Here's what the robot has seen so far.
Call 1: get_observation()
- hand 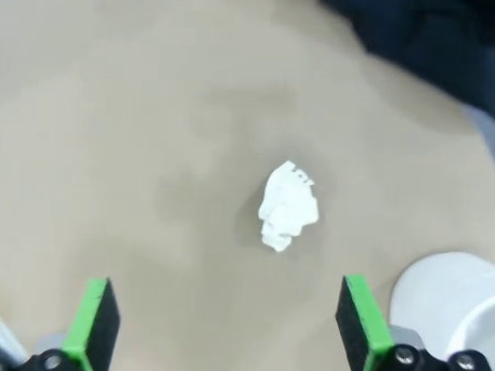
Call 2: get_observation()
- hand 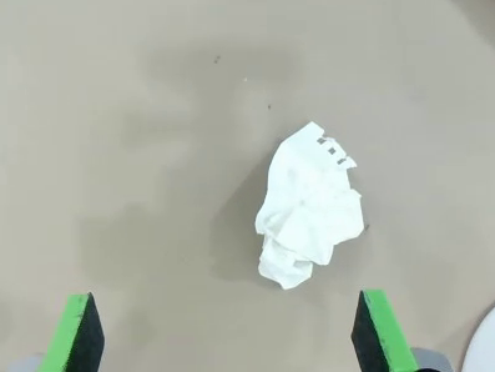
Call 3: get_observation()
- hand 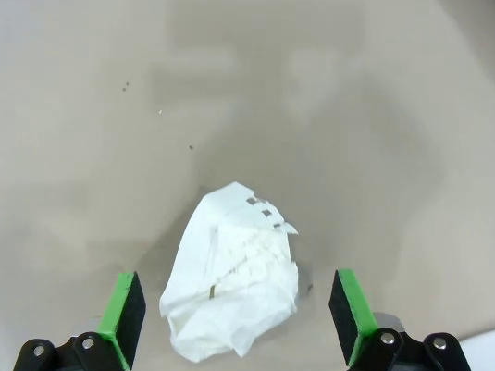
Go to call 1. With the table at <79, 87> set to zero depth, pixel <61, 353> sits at -288 millimetres.
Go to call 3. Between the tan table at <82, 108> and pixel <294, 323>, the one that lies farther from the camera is pixel <294, 323>.
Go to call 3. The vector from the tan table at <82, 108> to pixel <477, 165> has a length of 182 millimetres.
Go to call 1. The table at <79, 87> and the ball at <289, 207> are 250 millimetres apart.
